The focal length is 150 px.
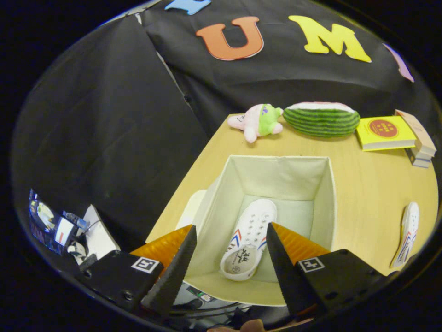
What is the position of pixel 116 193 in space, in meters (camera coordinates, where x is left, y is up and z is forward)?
(0.595, -0.172, 0.667)

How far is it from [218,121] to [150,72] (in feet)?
1.85

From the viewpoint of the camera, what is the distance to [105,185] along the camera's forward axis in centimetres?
61.6

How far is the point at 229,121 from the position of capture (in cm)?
69.9

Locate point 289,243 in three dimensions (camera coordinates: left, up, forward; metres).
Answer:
(-0.056, -0.074, 0.097)

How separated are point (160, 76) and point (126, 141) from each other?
0.45 meters

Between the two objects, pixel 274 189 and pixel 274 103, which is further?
pixel 274 103

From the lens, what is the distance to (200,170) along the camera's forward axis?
541 millimetres

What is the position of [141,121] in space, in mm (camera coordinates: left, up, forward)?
(428, 273, 676)

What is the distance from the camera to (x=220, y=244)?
27.1 centimetres

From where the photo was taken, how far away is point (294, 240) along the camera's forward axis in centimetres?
10.1

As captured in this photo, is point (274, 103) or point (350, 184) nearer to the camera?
point (350, 184)

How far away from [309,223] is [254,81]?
2.334 feet

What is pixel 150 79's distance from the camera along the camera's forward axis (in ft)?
1.95

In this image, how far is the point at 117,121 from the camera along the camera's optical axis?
57.3 centimetres

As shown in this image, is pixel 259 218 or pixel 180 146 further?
pixel 180 146

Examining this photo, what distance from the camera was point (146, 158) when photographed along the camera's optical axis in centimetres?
77.0

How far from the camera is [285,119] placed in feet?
1.72

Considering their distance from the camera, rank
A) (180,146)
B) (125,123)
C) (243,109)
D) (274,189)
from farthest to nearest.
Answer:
(180,146) → (243,109) → (125,123) → (274,189)

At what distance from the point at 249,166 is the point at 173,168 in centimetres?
74.8

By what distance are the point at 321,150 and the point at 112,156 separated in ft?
3.05

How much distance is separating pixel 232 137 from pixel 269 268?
1.908 feet

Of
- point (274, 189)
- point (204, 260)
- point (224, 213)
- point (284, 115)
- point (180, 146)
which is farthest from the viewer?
point (180, 146)
